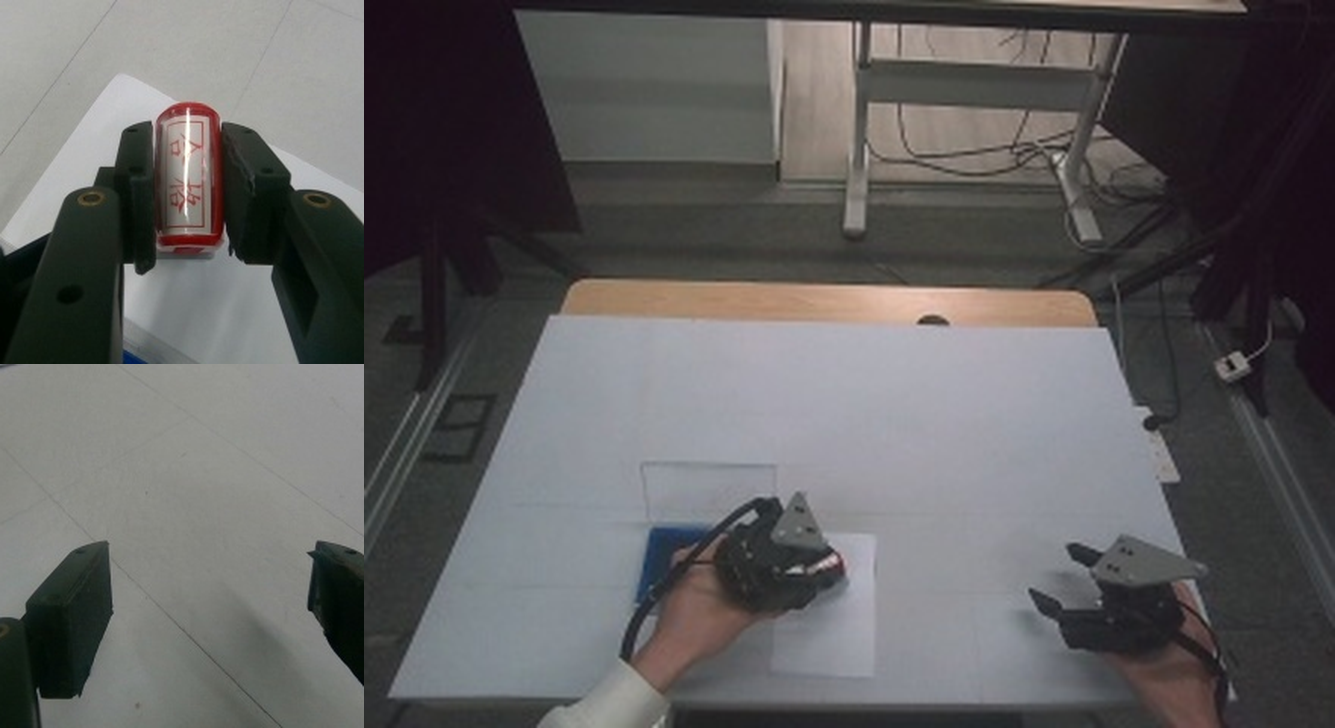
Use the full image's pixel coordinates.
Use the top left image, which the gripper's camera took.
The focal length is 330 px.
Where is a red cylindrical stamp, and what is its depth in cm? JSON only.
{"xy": [188, 178], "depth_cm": 10.3}
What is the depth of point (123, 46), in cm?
18.3
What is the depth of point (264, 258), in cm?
9.0
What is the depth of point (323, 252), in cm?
6.2
